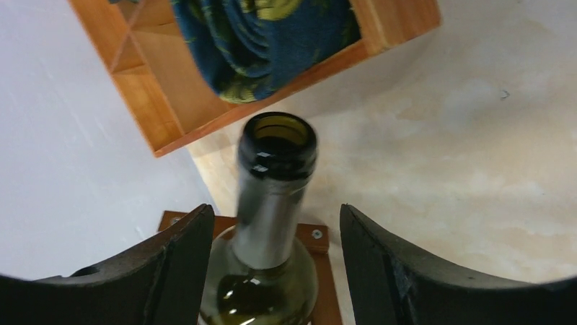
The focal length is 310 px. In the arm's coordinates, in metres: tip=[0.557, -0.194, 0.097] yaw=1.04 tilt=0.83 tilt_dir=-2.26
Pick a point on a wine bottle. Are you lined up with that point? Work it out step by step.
Wine bottle: at (272, 217)
Where the gripper would land, going straight down: (276, 213)
Offset right in the image ≈ 0.014 m
Offset up in the image ≈ 0.025 m
Image right, in the arm's axes = (cos(yaw), sin(yaw)) = (cos(1.04), sin(1.04)) = (0.506, 0.862)
Image up, in the arm's axes = (-sin(yaw), cos(yaw)) = (-0.862, 0.506)
Move = offset right × image right + offset up × image up = 0.014 × (0.506, 0.862) + 0.025 × (-0.862, 0.506) = (-0.014, 0.025) m
New position = tip + move = (0.557, -0.194) + (-0.014, 0.025) = (0.543, -0.169) m
Distance to move = √((-0.014)² + 0.025²) = 0.029 m
Lined up (within 0.02 m)? 0.029 ≥ 0.02, so no
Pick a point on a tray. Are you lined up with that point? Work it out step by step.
Tray: at (146, 94)
Where the gripper would land, going straight down: (276, 213)
Offset right in the image ≈ -0.215 m
Offset up in the image ≈ -0.033 m, ignoring height (the point only appears above the landing spot because of the viewpoint)
Image right, in the arm's axes = (cos(yaw), sin(yaw)) = (cos(1.04), sin(1.04)) = (0.506, 0.862)
Image up, in the arm's axes = (-sin(yaw), cos(yaw)) = (-0.862, 0.506)
Move = offset right × image right + offset up × image up = -0.215 × (0.506, 0.862) + (-0.033) × (-0.862, 0.506) = (-0.080, -0.202) m
New position = tip + move = (0.557, -0.194) + (-0.080, -0.202) = (0.477, -0.396) m
Distance to move = √((-0.080)² + (-0.202)²) = 0.217 m
Lined up (within 0.02 m)? 0.217 ≥ 0.02, so no
